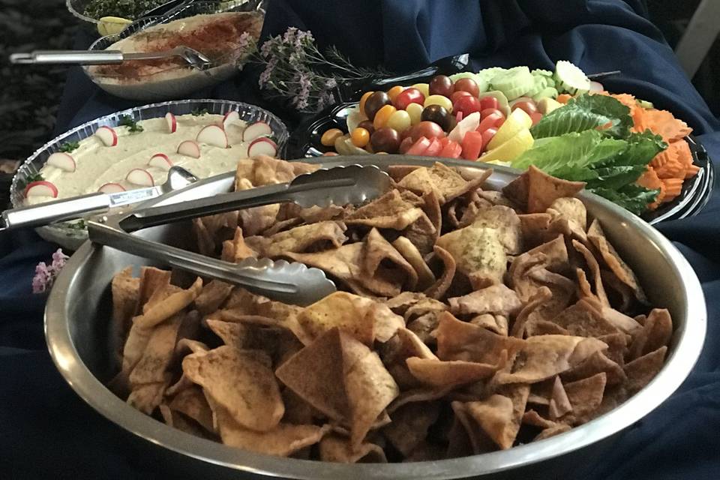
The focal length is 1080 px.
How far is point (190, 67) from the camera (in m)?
1.206
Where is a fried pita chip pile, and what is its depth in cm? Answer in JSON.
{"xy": [396, 323], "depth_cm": 63.5}
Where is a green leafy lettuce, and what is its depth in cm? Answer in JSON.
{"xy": [595, 149], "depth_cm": 91.2}
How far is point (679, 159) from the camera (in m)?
0.953
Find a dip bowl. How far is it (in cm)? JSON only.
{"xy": [113, 119], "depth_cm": 113.2}
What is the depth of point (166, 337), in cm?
64.7
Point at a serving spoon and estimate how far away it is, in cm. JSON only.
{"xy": [109, 57], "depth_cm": 114.5}
